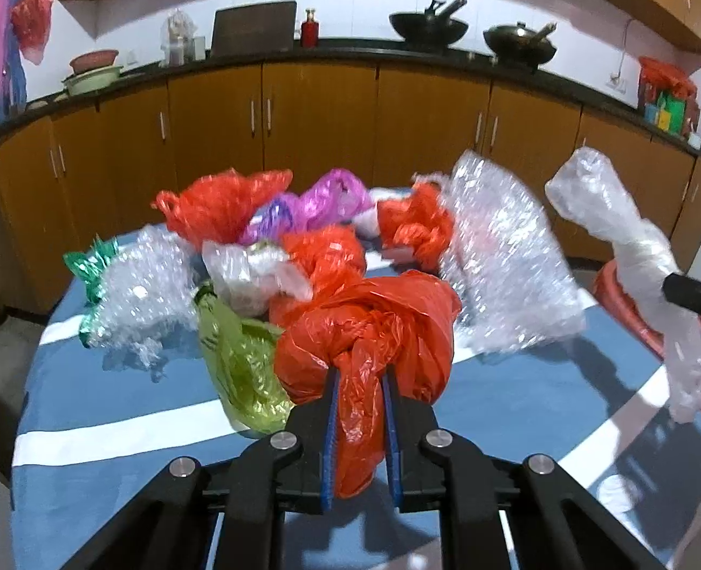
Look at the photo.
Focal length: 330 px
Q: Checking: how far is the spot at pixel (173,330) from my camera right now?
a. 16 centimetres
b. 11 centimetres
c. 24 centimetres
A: c
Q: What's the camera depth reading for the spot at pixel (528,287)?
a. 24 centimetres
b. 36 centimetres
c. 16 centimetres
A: a
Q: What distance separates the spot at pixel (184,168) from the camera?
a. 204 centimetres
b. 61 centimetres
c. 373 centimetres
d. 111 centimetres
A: d
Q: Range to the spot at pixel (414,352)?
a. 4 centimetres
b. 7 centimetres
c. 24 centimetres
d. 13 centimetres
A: d
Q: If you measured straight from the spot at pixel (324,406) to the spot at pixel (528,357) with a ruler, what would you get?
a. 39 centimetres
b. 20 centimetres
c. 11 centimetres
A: b
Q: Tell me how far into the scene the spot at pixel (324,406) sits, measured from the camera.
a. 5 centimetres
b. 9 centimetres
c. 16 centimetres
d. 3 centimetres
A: b
